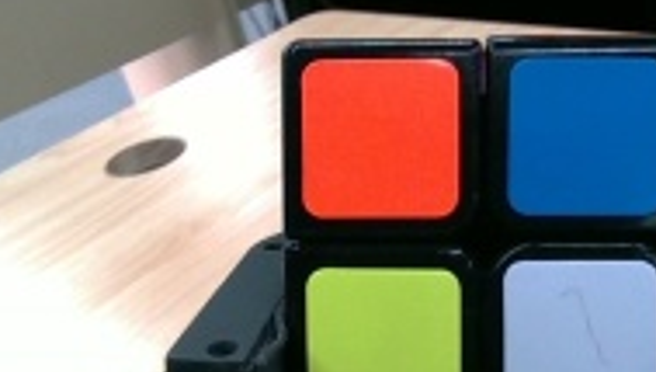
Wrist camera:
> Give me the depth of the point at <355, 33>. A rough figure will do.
About 24 in
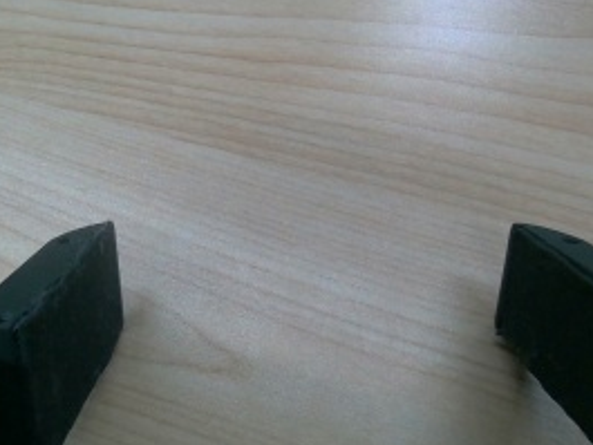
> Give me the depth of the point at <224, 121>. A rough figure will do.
About 5 in
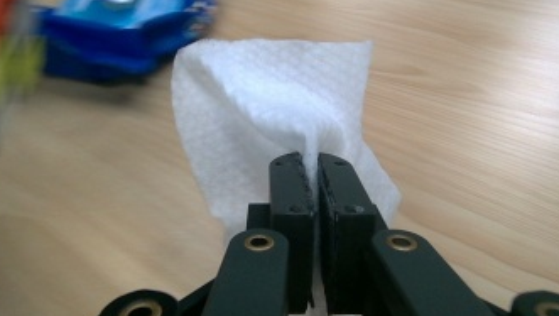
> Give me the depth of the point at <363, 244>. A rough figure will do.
About 3 in
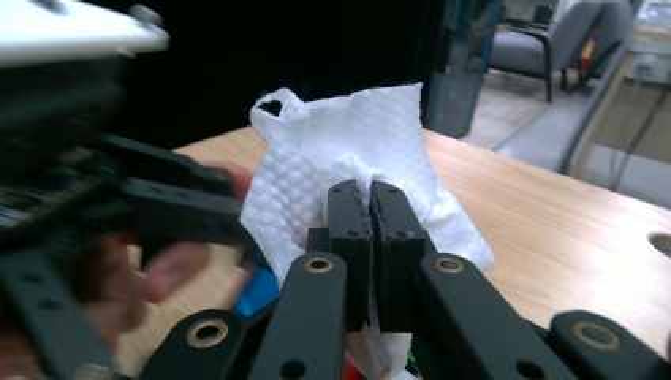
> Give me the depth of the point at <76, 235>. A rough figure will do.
About 5 in
